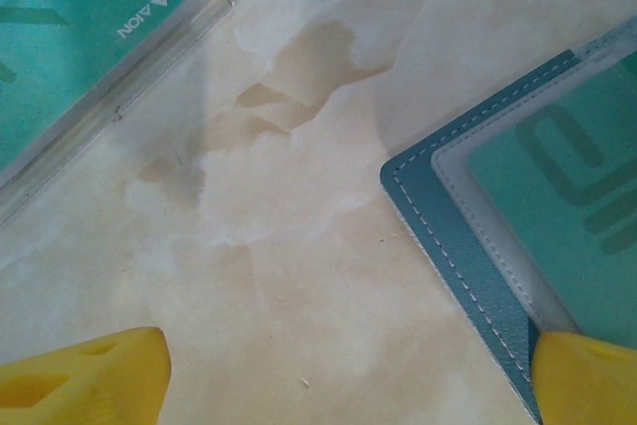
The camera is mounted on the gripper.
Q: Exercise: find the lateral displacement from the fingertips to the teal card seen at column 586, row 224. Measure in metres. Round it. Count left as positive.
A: -0.05
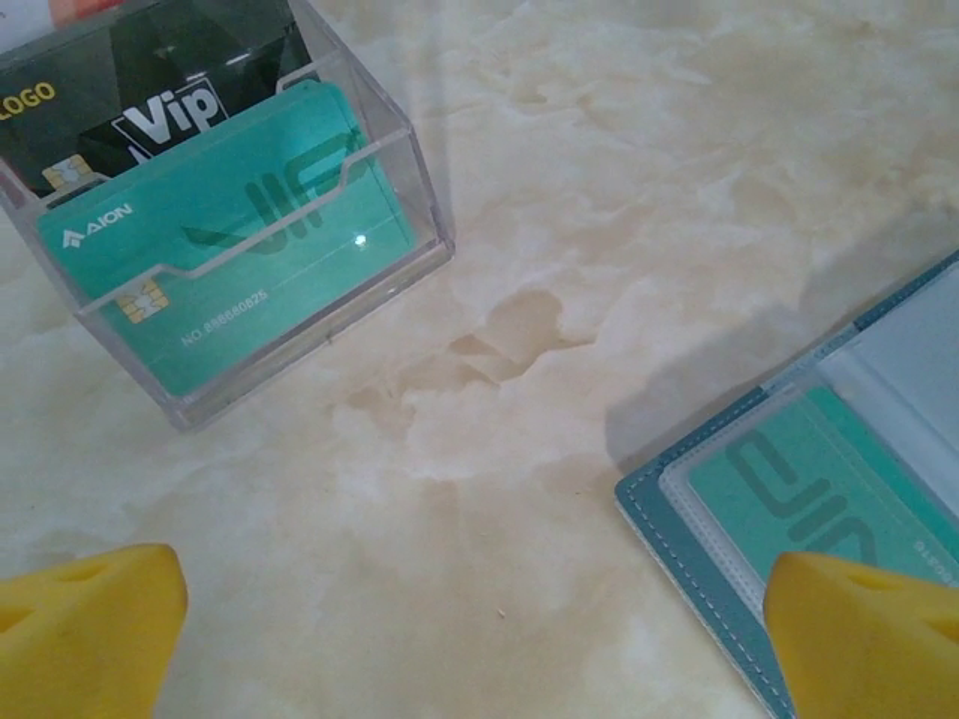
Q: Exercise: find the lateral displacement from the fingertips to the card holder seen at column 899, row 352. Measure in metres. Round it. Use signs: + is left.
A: -0.13
